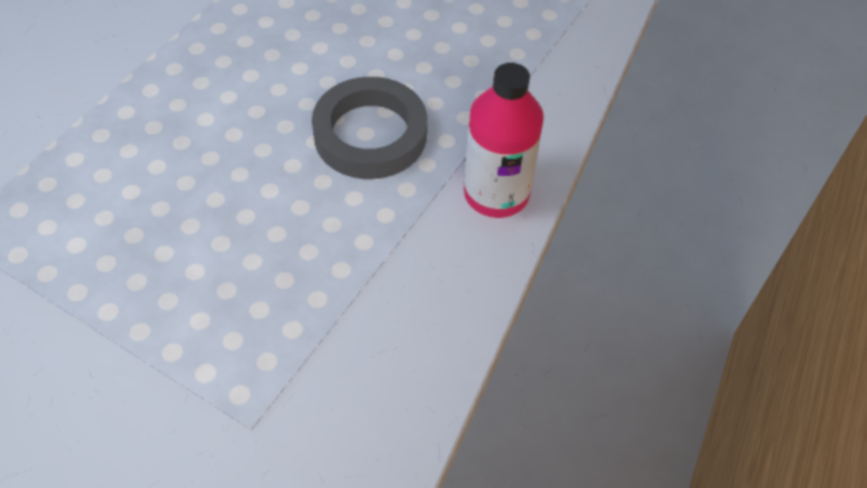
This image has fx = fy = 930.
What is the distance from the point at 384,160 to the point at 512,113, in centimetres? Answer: 15
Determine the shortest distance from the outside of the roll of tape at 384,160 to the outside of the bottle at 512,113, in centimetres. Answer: 5
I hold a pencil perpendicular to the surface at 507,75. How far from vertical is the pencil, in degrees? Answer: 0
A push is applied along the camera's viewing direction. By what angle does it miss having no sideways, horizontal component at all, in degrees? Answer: 34
